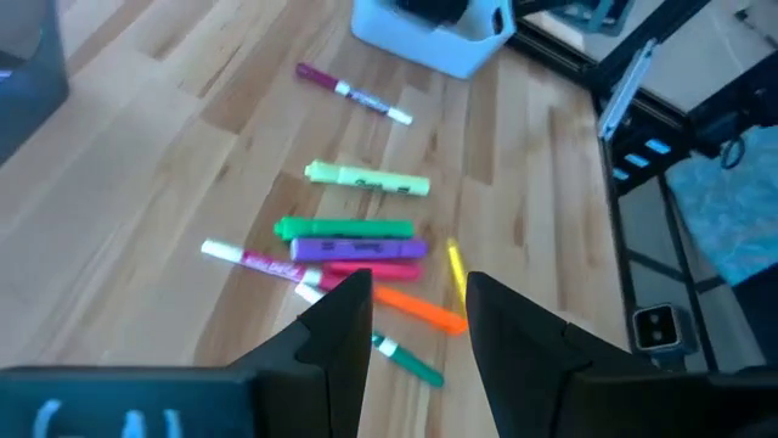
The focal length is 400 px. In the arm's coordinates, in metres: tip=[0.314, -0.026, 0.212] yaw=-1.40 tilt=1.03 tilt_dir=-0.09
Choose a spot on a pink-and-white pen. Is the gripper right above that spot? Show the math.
Pink-and-white pen: at (314, 74)
Going straight down, the gripper lands at: (287, 416)
Gap right in the picture ≈ -0.029 m (as if seen from straight overhead; perspective puts the point's pixel right of the landing spot)
Gap up in the picture ≈ 0.322 m
Picture right, in the arm's axes = (cos(yaw), sin(yaw)) = (cos(-1.40), sin(-1.40)) = (0.170, -0.985)
Picture up, in the arm's axes = (-sin(yaw), cos(yaw)) = (0.985, 0.170)
Move = gap right · picture right + gap up · picture up = -0.029 · (0.170, -0.985) + 0.322 · (0.985, 0.170) = (0.312, 0.083) m
New position = tip + move = (0.314, -0.026) + (0.312, 0.083) = (0.626, 0.057) m
Distance to move = √(0.312² + 0.083²) = 0.323 m
Lined up (within 0.02 m)? 0.323 ≥ 0.02, so no
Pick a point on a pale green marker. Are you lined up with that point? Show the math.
Pale green marker: at (322, 172)
Going straight down, the gripper lands at: (287, 416)
Gap right in the picture ≈ -0.004 m
Gap up in the picture ≈ 0.196 m
Picture right, in the arm's axes = (cos(yaw), sin(yaw)) = (cos(-1.40), sin(-1.40)) = (0.170, -0.985)
Picture up, in the arm's axes = (-sin(yaw), cos(yaw)) = (0.985, 0.170)
Move = gap right · picture right + gap up · picture up = -0.004 · (0.170, -0.985) + 0.196 · (0.985, 0.170) = (0.192, 0.037) m
New position = tip + move = (0.314, -0.026) + (0.192, 0.037) = (0.506, 0.011) m
Distance to move = √(0.192² + 0.037²) = 0.196 m
Lined up (within 0.02 m)? 0.196 ≥ 0.02, so no
